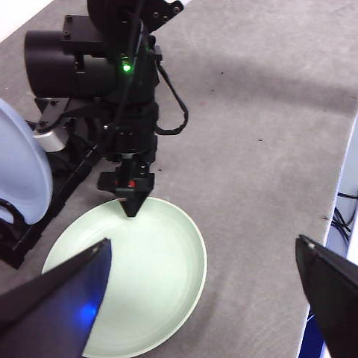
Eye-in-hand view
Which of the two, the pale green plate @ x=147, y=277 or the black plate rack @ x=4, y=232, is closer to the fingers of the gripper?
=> The pale green plate.
